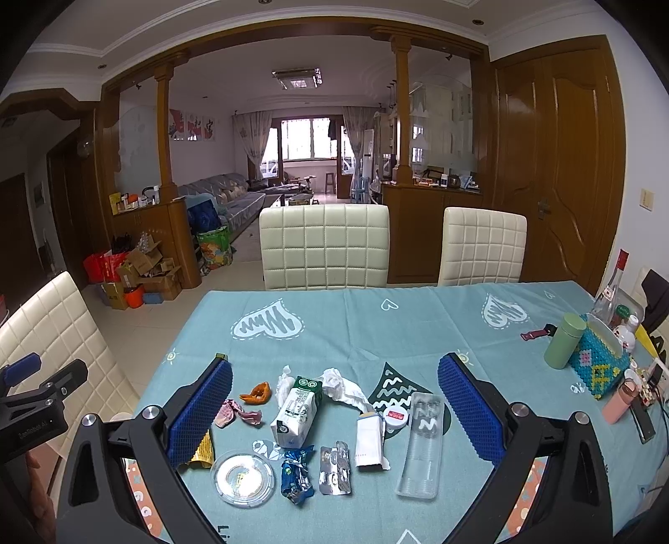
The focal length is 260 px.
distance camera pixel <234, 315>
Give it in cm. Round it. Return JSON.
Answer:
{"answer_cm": 59}
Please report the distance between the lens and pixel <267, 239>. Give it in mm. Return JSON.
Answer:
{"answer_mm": 751}
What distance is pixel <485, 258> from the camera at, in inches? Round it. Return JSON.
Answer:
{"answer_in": 33}
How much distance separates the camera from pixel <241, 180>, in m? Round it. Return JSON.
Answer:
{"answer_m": 5.11}
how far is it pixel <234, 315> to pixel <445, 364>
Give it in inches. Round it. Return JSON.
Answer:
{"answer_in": 22}
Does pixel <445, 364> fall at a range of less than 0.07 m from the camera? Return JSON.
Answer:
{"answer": false}
